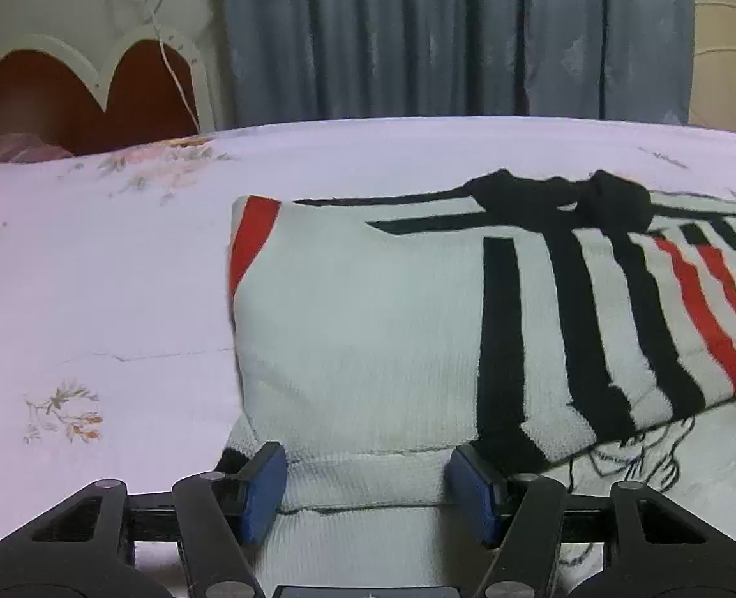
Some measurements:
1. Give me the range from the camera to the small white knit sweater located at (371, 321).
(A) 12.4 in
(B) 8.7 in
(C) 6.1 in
(B) 8.7 in
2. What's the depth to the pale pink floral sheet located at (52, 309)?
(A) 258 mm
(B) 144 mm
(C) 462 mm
(A) 258 mm
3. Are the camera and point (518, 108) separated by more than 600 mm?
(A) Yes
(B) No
(A) Yes
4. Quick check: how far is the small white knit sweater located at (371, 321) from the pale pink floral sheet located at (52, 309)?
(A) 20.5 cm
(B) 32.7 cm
(A) 20.5 cm
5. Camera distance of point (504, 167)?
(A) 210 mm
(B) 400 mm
(B) 400 mm
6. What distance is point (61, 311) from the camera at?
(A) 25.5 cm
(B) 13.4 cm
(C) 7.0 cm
(A) 25.5 cm
